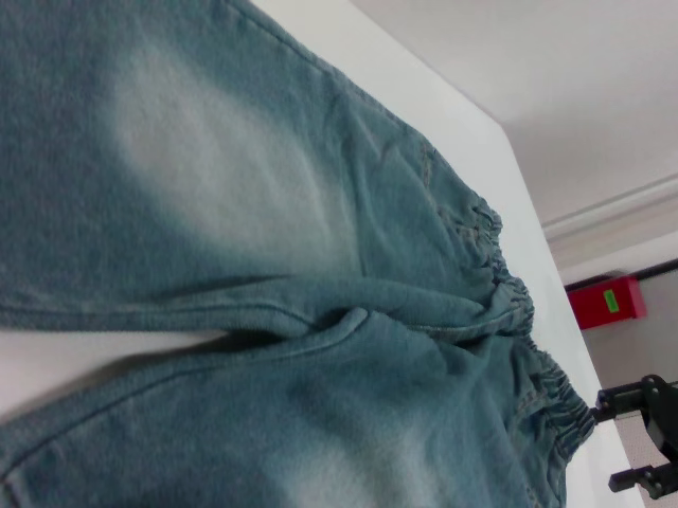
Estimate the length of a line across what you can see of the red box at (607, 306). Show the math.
True size ≈ 15.4 cm
Edge pixels: (602, 283), (611, 322)
Size in the image = sqrt((611 - 602)^2 + (322 - 283)^2) = 40 px
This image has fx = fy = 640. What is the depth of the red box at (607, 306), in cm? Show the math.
Distance = focal length * true size / size in the image = 640 * 15.4 / 40 = 246.4 cm
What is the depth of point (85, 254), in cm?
20.9
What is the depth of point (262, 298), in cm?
24.8
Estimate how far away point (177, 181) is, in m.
0.26
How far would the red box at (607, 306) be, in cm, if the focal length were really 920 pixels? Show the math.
Distance = focal length * true size / size in the image = 920 * 15.4 / 40 = 354.2 cm
